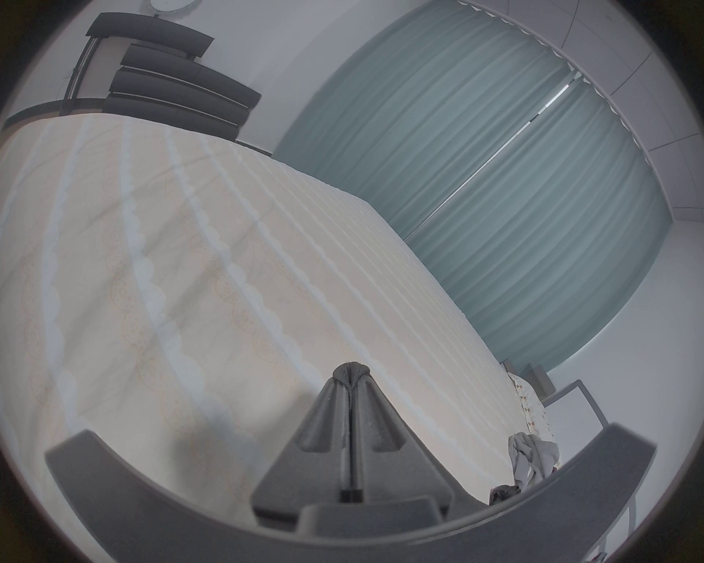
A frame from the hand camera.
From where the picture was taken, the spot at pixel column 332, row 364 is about 16.9 cm away.
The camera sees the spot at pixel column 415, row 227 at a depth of 133.4 cm.
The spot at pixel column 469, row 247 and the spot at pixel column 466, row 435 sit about 127.2 cm from each other.
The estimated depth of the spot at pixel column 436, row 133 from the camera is 110.4 cm.
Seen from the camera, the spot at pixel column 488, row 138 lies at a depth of 95.7 cm.
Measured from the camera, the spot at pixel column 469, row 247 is 120.9 cm away.
